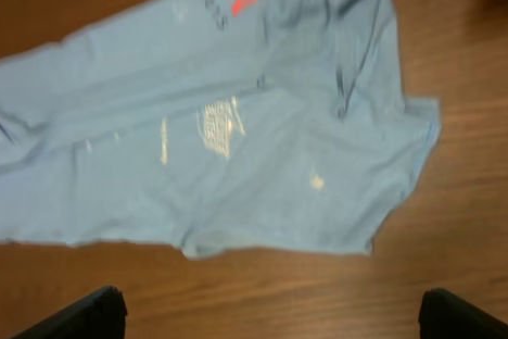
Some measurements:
to reach the small white logo at (220, 122) do the jaws go right? Answer yes or no.

no

Robot self-check: advance 500mm in gripper direction; still short of the small white logo at (220, 122)? Answer yes or no.

no

